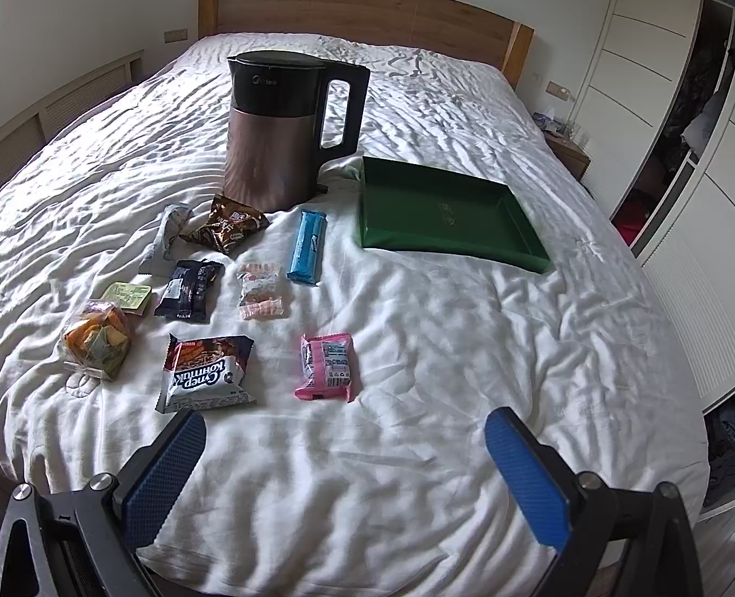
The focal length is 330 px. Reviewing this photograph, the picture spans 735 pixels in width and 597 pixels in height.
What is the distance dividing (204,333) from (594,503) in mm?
337

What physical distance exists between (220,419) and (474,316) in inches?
11.69

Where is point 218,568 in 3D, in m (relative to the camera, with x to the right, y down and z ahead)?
(-0.114, 0.214, 0.179)

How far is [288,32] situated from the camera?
1288 millimetres

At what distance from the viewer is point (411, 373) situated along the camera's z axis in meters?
0.320

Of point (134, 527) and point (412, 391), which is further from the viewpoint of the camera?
point (412, 391)

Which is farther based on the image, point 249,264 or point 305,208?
point 305,208

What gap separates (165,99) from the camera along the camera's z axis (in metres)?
0.739

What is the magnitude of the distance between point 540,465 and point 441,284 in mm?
341

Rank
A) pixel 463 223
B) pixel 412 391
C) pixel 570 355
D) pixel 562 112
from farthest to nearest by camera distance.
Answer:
1. pixel 562 112
2. pixel 463 223
3. pixel 570 355
4. pixel 412 391

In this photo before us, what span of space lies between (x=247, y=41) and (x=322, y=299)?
146.8 cm

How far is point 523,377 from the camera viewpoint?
13.55 inches

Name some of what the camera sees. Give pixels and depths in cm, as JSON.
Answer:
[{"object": "pink packet", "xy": [326, 368], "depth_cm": 30.0}, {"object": "blue bar", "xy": [308, 246], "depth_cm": 40.5}, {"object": "green tray", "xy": [443, 217], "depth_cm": 52.5}]

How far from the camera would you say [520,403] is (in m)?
0.319

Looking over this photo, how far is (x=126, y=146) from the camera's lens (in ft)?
1.784

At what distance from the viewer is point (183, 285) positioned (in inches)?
12.75

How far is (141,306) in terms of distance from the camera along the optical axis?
0.984ft

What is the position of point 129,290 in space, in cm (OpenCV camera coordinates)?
(-27.3, -1.3, 31.4)
